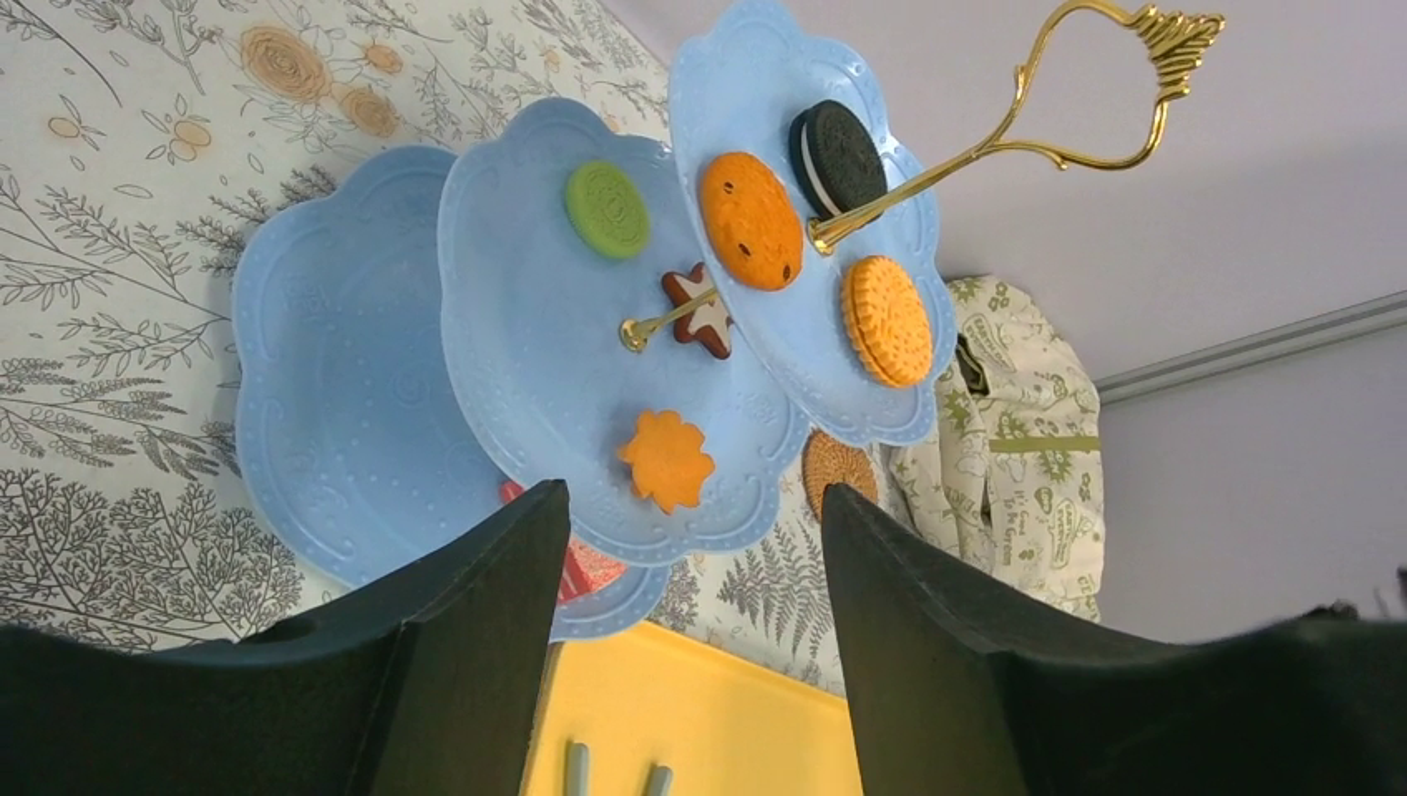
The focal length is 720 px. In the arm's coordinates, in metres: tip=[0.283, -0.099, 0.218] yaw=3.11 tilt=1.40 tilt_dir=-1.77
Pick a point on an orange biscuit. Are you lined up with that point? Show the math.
Orange biscuit: at (749, 216)
Going straight down, the gripper lands at: (322, 616)
Gap right in the image ≈ 0.024 m
Gap up in the image ≈ 0.093 m
Image right, in the arm's axes = (cos(yaw), sin(yaw)) = (cos(3.11), sin(3.11)) = (-1.000, 0.032)
Image up, in the arm's axes = (-sin(yaw), cos(yaw)) = (-0.032, -1.000)
Move = gap right × image right + gap up × image up = 0.024 × (-1.000, 0.032) + 0.093 × (-0.032, -1.000) = (-0.027, -0.092) m
Goal = tip + move = (0.283, -0.099) + (-0.027, -0.092) = (0.256, -0.191) m
Distance to move = √((-0.027)² + (-0.092)²) = 0.096 m
Lined up (within 0.02 m)? 0.096 ≥ 0.02, so no
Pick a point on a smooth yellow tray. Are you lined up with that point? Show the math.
Smooth yellow tray: at (652, 697)
Going straight down, the gripper lands at: (322, 616)
Gap right in the image ≈ 0.177 m
Gap up in the image ≈ -0.019 m
Image right, in the arm's axes = (cos(yaw), sin(yaw)) = (cos(3.11), sin(3.11)) = (-1.000, 0.032)
Image up, in the arm's axes = (-sin(yaw), cos(yaw)) = (-0.032, -1.000)
Move = gap right × image right + gap up × image up = 0.177 × (-1.000, 0.032) + (-0.019) × (-0.032, -1.000) = (-0.176, 0.025) m
Goal = tip + move = (0.283, -0.099) + (-0.176, 0.025) = (0.107, -0.074) m
Distance to move = √((-0.176)² + 0.025²) = 0.178 m
Lined up (within 0.02 m)? 0.178 ≥ 0.02, so no
